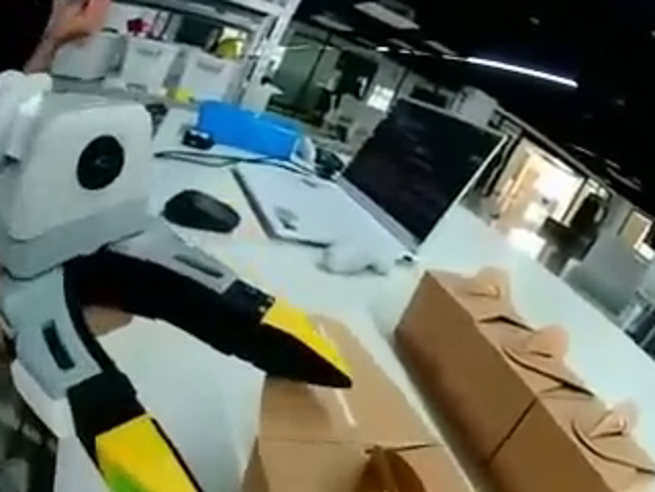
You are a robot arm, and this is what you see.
The spot at (x=419, y=444) is how far from the camera?
A. 12.3 cm
B. 17.5 cm
Answer: B
The spot at (x=470, y=86) — depth?
A. 532.9 cm
B. 1037.6 cm
C. 2020.6 cm
Answer: A
Checking: how far is the spot at (x=419, y=444) from the spot at (x=311, y=431)?
A. 2.6 cm
B. 5.1 cm
C. 10.0 cm
D. 19.4 cm
Answer: B
How much farther from the camera is the spot at (x=643, y=225) than the spot at (x=447, y=358)?
A. 208.7 cm
B. 392.9 cm
Answer: B
